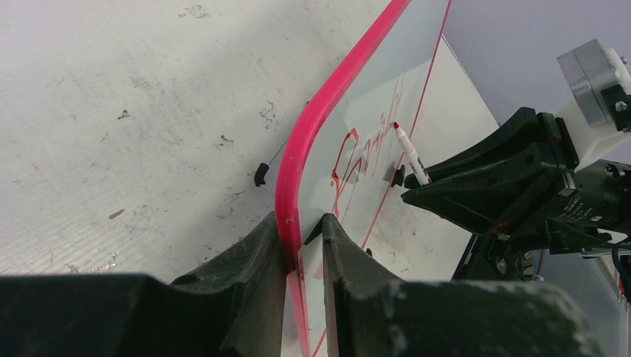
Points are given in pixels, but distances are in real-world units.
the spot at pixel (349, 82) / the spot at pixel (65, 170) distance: 25.8 cm.
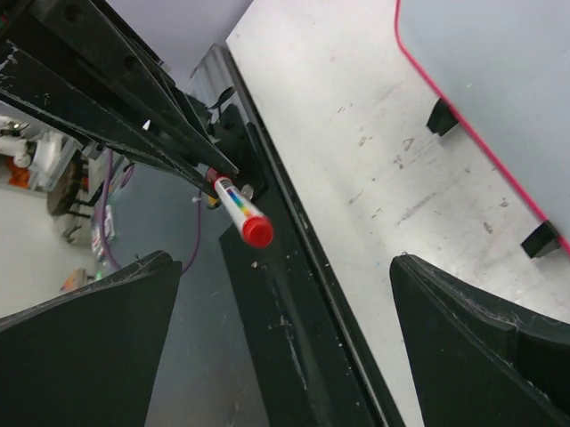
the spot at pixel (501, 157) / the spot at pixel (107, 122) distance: 27.3 cm.
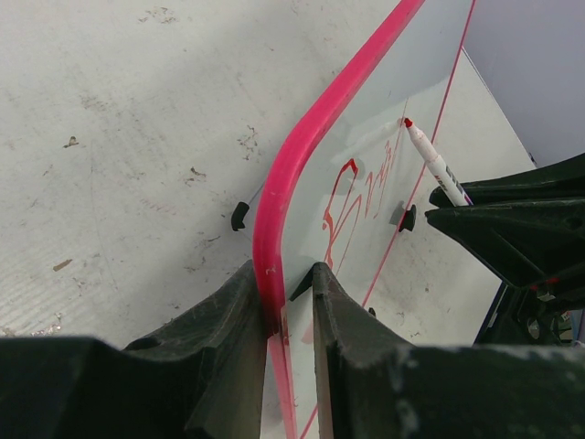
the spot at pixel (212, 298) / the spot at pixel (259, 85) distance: 34.2 cm.
